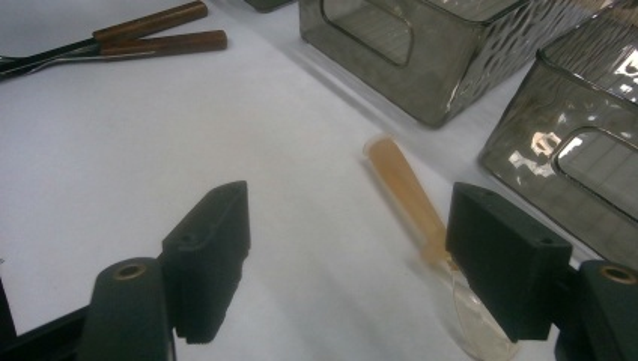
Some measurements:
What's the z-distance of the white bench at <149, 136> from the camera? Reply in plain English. Maybe 21.5cm.
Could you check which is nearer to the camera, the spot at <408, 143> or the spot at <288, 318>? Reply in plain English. It looks like the spot at <288, 318> is nearer.
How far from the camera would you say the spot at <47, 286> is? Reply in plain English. Around 15.7cm.
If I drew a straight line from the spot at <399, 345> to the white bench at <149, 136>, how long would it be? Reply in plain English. They're about 19.3cm apart.
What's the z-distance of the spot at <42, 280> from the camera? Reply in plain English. Approximately 15.9cm.
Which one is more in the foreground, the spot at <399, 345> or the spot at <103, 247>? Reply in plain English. The spot at <399, 345> is nearer the lens.
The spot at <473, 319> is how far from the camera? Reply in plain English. 15.2cm.
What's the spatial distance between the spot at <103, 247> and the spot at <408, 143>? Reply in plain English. That's roughly 18.8cm.
